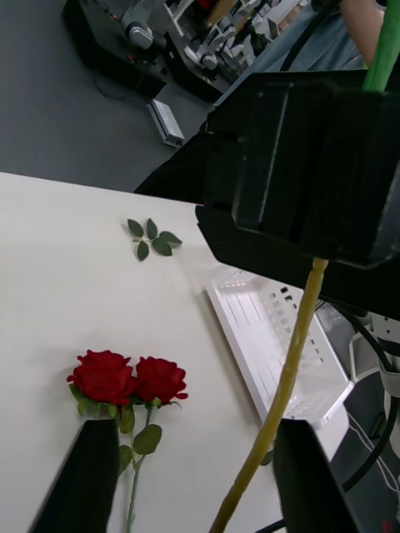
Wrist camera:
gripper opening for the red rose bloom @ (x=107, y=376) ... 0.080 meters.
